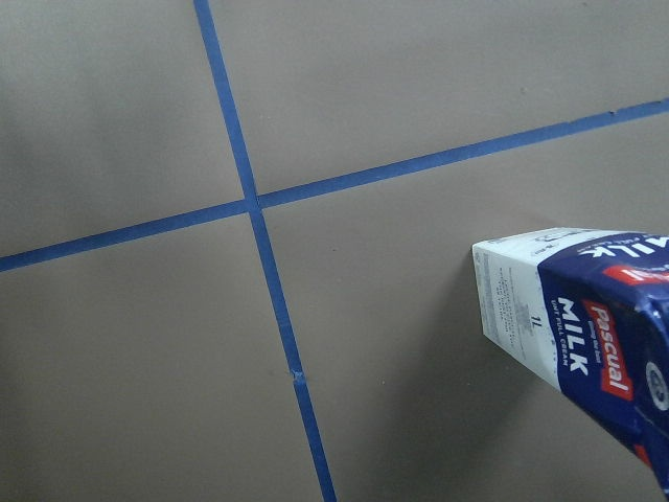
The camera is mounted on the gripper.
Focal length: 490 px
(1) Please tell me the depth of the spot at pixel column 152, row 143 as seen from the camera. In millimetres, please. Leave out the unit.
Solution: 346
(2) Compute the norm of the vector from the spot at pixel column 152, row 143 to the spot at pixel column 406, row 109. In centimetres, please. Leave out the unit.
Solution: 18.3
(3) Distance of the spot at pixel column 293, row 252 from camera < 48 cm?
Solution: Yes.
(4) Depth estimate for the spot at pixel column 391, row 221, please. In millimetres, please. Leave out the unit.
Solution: 357
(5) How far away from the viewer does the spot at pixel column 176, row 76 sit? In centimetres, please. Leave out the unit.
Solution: 34.1
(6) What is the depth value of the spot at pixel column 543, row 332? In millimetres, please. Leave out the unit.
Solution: 262
